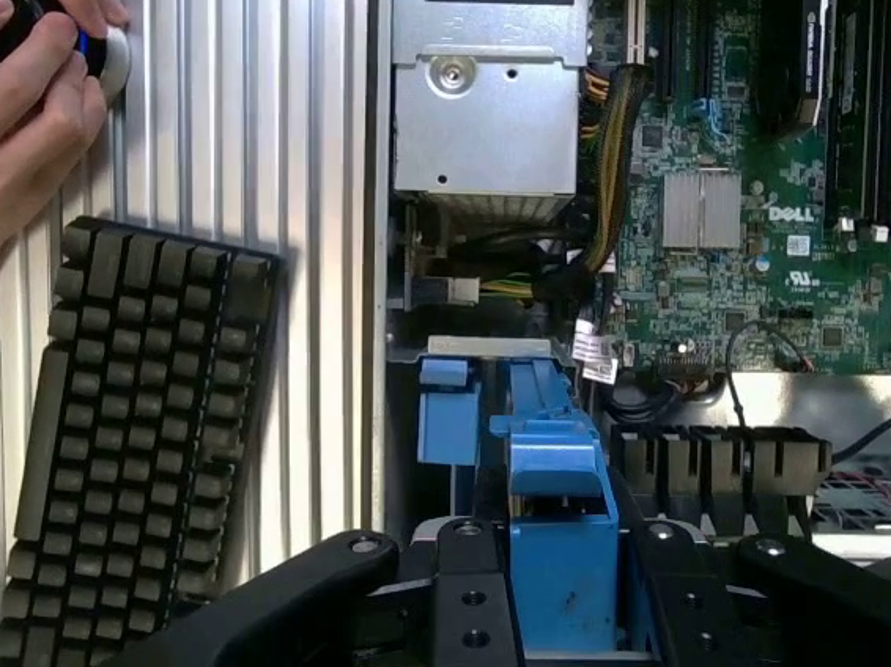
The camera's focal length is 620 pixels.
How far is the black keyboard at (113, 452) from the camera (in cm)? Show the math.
Actual size ≈ 11.9 cm
Opposite edges: (30, 438), (237, 474)
Size in pixels = √((237 − 30)² + (474 − 438)²) = 210 px
Distance = focal length × actual size / size in pixels = 620 × 11.9 / 210 = 35.1 cm
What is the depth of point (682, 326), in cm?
36.4
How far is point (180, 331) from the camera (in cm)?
34.8
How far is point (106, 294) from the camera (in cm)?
35.1
